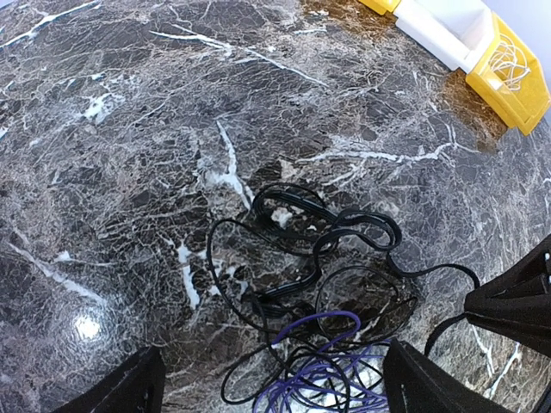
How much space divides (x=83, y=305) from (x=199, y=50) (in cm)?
21.6

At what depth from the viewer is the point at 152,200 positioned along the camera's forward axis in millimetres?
178

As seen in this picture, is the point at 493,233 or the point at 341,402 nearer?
the point at 341,402

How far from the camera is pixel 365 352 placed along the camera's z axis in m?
0.177

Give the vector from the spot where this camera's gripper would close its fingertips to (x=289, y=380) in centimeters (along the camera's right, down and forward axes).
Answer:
(1.1, 5.3, 6.8)

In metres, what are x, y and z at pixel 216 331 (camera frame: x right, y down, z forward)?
(-0.031, 0.073, 0.162)

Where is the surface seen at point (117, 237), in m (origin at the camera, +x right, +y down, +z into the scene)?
(-0.093, 0.018, 0.165)

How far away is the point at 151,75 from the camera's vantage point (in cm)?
20.8

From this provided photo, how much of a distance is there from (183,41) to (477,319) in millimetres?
317

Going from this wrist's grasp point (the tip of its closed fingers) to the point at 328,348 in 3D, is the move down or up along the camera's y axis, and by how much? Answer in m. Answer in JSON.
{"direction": "down", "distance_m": 0.036}

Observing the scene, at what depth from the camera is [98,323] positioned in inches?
5.76

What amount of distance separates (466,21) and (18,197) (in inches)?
24.10

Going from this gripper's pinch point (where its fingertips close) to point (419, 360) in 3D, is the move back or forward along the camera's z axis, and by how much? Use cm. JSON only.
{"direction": "back", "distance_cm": 1.8}

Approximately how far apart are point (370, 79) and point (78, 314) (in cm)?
31.1

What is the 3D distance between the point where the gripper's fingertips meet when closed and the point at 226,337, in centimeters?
7.8

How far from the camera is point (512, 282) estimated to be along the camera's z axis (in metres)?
0.142

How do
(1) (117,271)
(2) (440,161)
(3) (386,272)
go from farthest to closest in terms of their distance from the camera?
1. (2) (440,161)
2. (3) (386,272)
3. (1) (117,271)

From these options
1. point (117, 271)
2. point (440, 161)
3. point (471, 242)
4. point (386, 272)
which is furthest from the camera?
point (440, 161)

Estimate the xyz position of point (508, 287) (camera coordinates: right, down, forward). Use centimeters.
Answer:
(15.7, 5.2, 14.4)

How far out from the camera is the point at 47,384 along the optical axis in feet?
0.407

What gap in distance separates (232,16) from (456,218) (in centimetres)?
28.8

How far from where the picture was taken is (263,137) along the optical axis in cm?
21.1

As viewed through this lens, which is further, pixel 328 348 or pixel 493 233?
pixel 493 233

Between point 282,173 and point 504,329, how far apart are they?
18.5 cm

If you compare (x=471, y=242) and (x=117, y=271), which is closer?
(x=117, y=271)

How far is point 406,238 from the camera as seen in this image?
212 millimetres

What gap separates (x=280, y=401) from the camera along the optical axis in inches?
6.08
